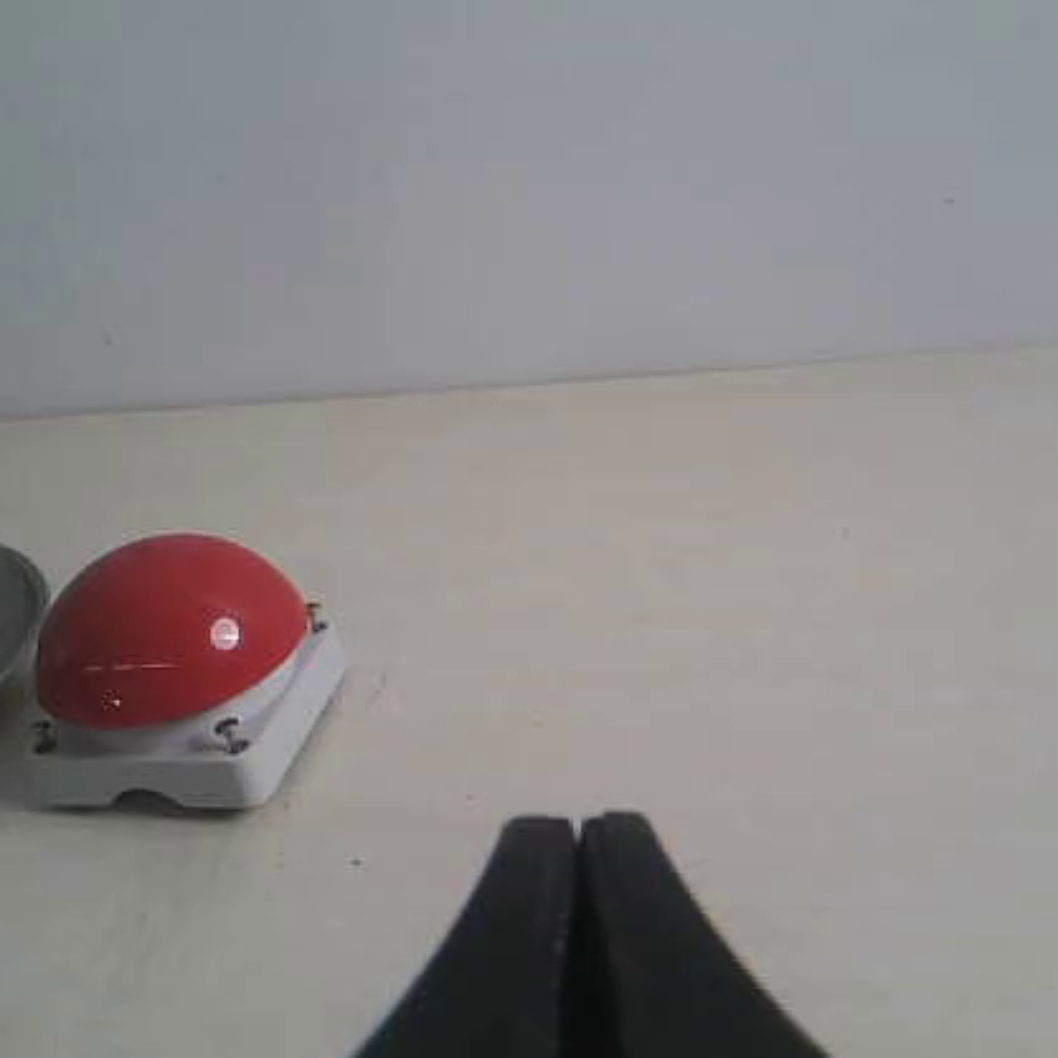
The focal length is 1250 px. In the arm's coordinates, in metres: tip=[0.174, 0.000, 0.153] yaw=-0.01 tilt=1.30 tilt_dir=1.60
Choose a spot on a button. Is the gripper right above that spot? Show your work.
Button: pixel (168, 633)
Where the gripper would land: below the image
Gap right in the image ≈ -0.144 m
Gap up in the image ≈ 0.236 m
Image right, in the arm's axes = (cos(yaw), sin(yaw)) = (cos(-0.01), sin(-0.01)) = (1.000, -0.010)
Image up, in the arm's axes = (-sin(yaw), cos(yaw)) = (0.010, 1.000)
Move = gap right × image right + gap up × image up = -0.144 × (1.000, -0.010) + 0.236 × (0.010, 1.000) = (-0.142, 0.237) m
Goal = tip + move = (0.174, 0.000) + (-0.142, 0.237) = (0.032, 0.237) m
Length of the move = √((-0.142)² + 0.237²) = 0.276 m
Lined up (within 0.02 m)? 0.276 ≥ 0.02, so no
